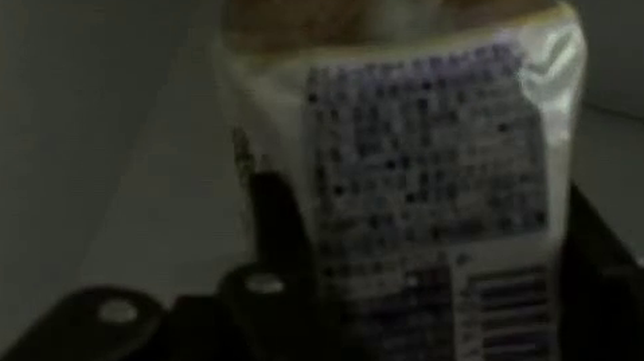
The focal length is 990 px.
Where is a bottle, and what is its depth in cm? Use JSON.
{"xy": [398, 54], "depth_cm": 13.7}
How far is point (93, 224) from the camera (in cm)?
48.6
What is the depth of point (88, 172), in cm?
44.9
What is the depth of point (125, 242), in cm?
49.2
